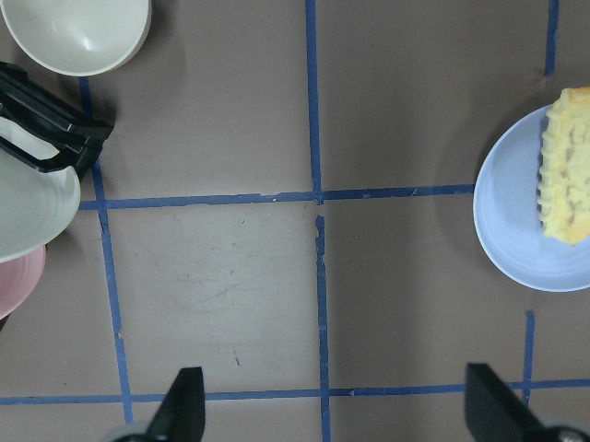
up or down in the picture so the gripper points at the bread at (567, 166)
Answer:
Up.
up or down in the cam view to aim at the blue plate at (507, 216)
Answer:
Up.
How far in front of the tool tip does the blue plate at (507, 216) sit along the gripper's pointing direction, ignoring sideways offset? Measure in inches. Roughly is fine.
Answer:
~12 in.
